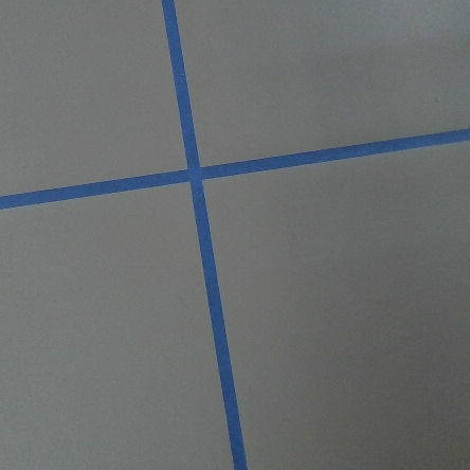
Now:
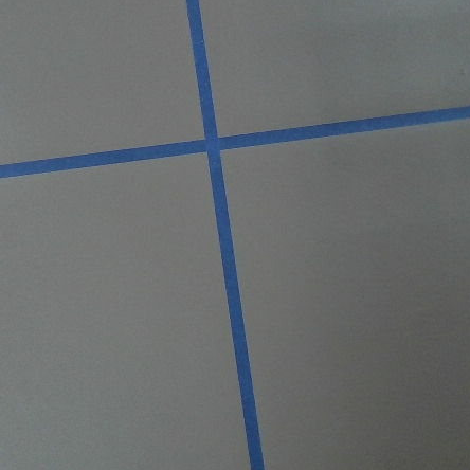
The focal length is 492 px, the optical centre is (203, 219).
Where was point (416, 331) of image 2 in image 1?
[397, 353]
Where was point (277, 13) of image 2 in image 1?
[256, 45]
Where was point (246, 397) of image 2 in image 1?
[232, 422]
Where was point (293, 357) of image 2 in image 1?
[278, 381]
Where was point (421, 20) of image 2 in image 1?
[396, 50]
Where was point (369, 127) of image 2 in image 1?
[347, 154]
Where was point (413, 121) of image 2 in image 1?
[389, 148]
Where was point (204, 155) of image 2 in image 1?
[187, 184]
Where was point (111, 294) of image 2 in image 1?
[98, 323]
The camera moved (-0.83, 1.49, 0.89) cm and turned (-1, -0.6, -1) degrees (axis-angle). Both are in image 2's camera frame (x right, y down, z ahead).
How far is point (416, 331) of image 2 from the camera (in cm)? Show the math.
Match in image 1: (397, 353)
Lens distortion: small
With the camera's turn undone = (397, 353) rotated by (1, 0.6, 1) degrees = (400, 348)
Shift in y = 348 - 331 = 17 px
Pixels from centre = 348 - 219 = 129 px
Depth = (focal length × move down - pixels from centre × move ahead) / shift = (492 × 1.49 - 129 × 0.89) / 17 = (733.08 - 114.81) / 17 = 618.27 / 17 = 36.4 cm
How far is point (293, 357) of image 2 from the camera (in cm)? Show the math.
Match in image 1: (278, 381)
Lens distortion: small
With the camera's turn undone = (278, 381) rotated by (1, 0.6, 1) degrees = (280, 373)
Shift in y = 373 - 357 = 16 px
Pixels from centre = 373 - 219 = 154 px
Depth = (focal length × move down - pixels from centre × move ahead) / shift = (492 × 1.49 - 154 × 0.89) / 16 = (733.08 - 137.06) / 16 = 596.02 / 16 = 37.3 cm
